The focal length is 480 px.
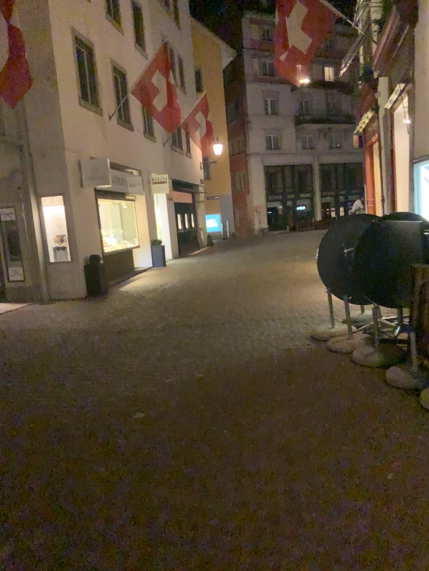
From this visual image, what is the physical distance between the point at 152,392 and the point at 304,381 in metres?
1.33

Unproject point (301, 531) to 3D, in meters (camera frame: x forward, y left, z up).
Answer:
(2.17, -0.40, -1.15)

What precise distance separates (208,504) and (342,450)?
86cm

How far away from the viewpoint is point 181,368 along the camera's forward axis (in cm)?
477

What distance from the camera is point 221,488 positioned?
2584 millimetres

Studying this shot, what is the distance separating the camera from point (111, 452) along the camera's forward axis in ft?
10.5

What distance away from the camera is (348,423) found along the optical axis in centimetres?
311

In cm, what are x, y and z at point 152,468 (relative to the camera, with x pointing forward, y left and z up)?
(290, 38, -115)

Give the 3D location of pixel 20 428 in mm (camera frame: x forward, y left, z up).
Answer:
(3799, 1543, -1191)

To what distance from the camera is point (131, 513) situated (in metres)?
2.49

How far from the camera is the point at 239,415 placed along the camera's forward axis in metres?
3.48

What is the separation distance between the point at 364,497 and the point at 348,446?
50 cm

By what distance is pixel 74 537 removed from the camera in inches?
93.5

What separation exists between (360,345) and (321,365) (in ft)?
1.80

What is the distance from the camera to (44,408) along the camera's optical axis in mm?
4148

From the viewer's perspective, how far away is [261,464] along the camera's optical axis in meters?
2.77

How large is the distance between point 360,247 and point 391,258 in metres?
0.38
